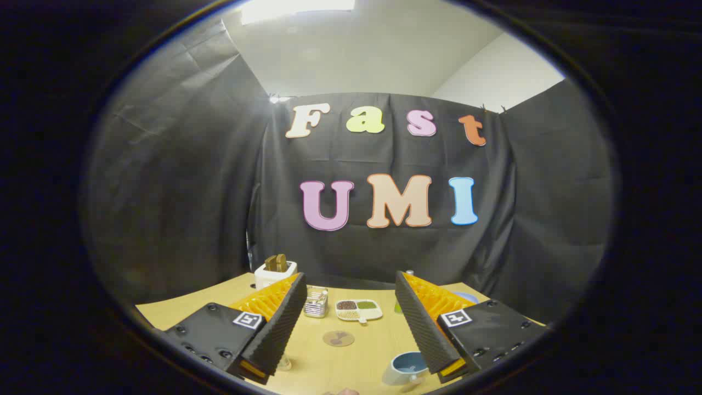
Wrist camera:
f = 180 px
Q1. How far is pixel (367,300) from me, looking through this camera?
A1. Estimated at 600 mm.

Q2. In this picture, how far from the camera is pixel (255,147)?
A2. Somewhere near 928 mm.

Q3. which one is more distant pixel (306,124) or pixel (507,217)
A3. It's pixel (306,124).

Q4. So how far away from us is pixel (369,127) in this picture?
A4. Approximately 998 mm.

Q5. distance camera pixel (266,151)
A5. Looks like 968 mm.

